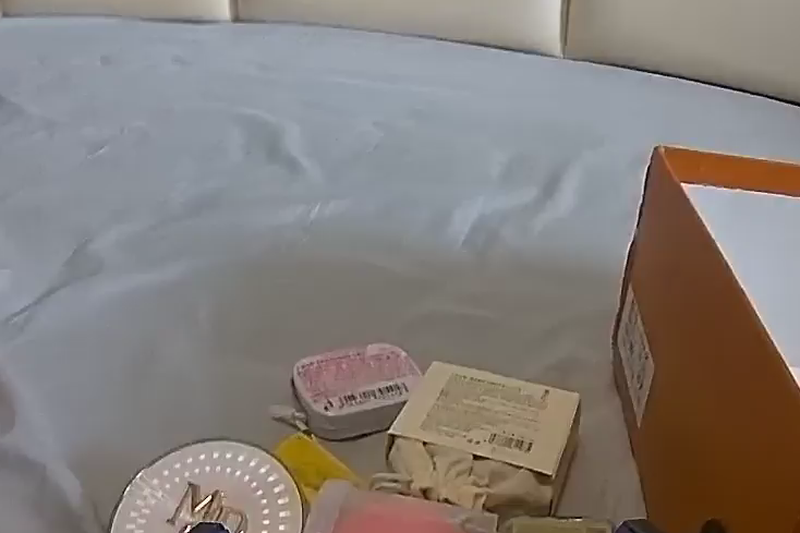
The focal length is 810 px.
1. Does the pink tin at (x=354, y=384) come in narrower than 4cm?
no
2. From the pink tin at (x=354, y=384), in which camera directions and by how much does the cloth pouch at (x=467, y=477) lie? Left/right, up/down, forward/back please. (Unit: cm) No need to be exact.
right: 5cm, down: 3cm, back: 6cm
